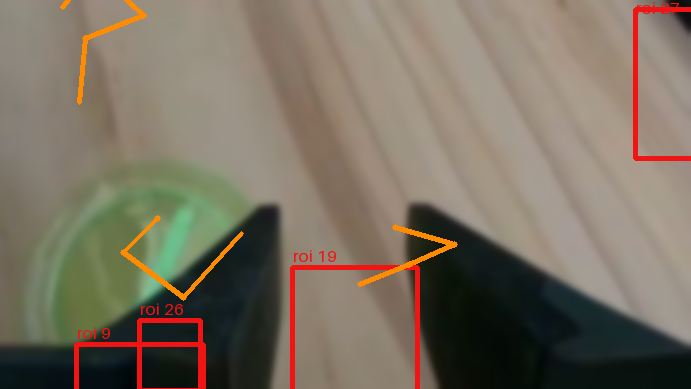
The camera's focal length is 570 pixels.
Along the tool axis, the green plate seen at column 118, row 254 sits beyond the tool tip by 21 cm.
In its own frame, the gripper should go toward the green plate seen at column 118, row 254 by 12 cm to the left and 14 cm down.
